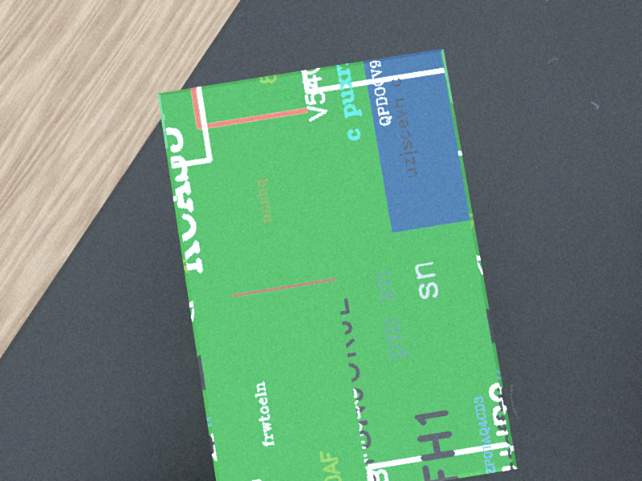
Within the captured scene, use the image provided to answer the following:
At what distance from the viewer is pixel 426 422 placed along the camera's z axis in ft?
1.00

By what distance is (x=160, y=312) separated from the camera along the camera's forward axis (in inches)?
18.41

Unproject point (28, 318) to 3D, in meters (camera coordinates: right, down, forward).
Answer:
(-0.094, 0.025, 0.469)

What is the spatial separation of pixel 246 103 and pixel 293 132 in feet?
0.04

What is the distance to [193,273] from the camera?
1.013 feet

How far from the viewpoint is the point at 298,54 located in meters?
0.48

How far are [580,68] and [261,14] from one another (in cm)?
10.7

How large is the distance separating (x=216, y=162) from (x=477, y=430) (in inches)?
3.13

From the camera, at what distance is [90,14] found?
4.367 ft

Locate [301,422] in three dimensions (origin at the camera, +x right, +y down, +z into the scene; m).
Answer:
(-0.004, 0.038, 0.305)

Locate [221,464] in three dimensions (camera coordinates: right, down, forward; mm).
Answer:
(-21, 47, 304)

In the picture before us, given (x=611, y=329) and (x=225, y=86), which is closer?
(x=225, y=86)

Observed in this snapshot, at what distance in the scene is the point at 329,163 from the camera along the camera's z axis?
1.023 feet

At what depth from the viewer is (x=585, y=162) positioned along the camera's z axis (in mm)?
474

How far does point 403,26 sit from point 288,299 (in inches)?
7.60

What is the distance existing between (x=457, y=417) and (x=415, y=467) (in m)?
0.01

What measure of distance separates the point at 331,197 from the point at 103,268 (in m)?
0.17

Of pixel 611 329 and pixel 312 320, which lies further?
pixel 611 329

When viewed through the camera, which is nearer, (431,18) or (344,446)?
(344,446)

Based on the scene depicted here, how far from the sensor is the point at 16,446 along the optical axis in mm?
462

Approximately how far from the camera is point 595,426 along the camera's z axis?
18.27 inches
